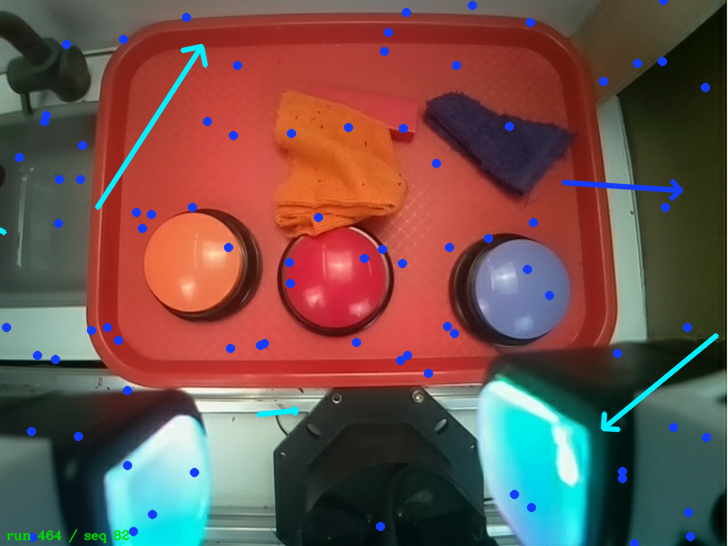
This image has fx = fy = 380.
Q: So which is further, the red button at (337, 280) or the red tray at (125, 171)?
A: The red tray.
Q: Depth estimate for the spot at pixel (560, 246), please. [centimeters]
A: About 29.7 cm.
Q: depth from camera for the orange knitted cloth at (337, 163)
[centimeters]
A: Roughly 26.0 cm from the viewpoint.
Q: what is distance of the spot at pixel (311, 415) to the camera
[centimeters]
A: Looks like 27.7 cm.
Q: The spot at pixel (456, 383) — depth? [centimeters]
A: Approximately 28.0 cm.
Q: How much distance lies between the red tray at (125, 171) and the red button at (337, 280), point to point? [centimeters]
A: Roughly 20.4 cm in a straight line.
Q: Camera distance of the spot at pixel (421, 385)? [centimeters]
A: I'd estimate 27.9 cm.
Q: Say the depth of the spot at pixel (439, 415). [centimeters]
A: Its depth is about 27.3 cm.
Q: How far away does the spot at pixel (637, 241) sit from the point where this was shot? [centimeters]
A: 30.3 cm, roughly.
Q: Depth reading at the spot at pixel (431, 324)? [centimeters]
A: Looks like 29.1 cm.
